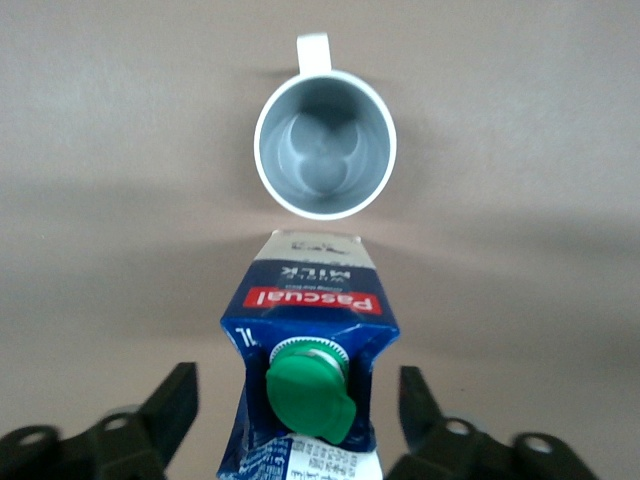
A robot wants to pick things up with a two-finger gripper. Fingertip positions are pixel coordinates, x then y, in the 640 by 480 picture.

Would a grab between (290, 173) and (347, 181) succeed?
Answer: No

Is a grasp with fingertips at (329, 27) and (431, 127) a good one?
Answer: No

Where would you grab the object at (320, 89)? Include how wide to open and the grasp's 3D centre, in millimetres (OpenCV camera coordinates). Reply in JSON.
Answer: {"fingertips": [[352, 220], [360, 74]], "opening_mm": 90, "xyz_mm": [21, -60, 245]}

